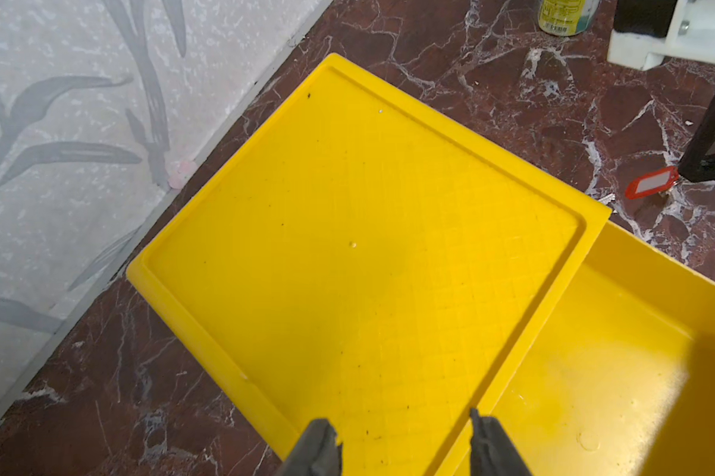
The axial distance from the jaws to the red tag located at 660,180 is 32.6 centimeters.
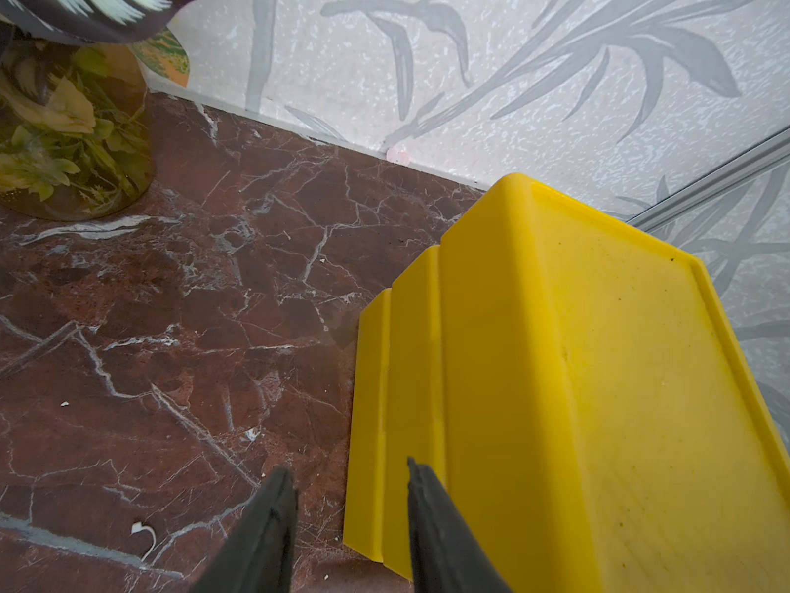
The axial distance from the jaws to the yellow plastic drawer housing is 5.1 centimeters.
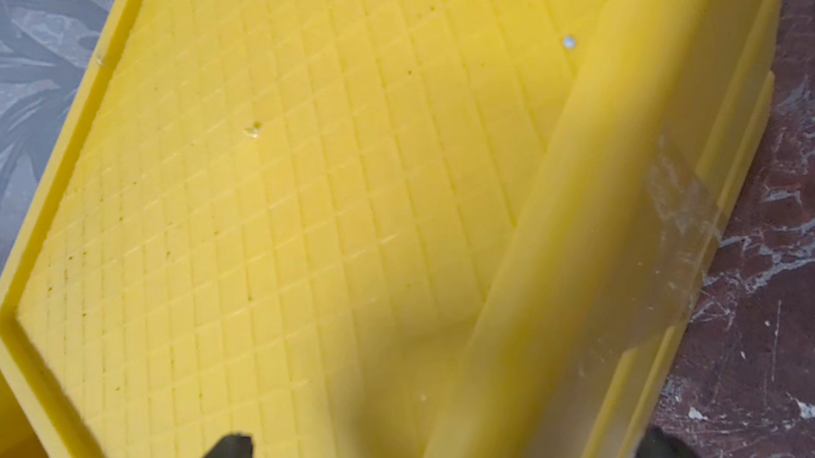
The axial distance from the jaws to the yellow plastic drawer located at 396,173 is 3.7 centimeters.
